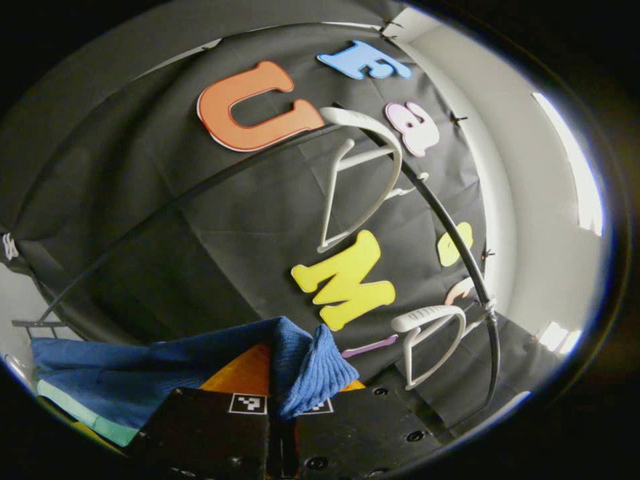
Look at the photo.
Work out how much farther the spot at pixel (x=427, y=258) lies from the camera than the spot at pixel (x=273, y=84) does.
about 12.9 inches
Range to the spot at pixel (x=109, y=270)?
about 15.9 inches
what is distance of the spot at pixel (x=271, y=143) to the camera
about 18.4 inches
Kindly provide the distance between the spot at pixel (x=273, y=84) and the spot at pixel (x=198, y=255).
about 22.4 inches
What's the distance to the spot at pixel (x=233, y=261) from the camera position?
about 20.8 inches
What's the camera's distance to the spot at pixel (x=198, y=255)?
about 19.4 inches
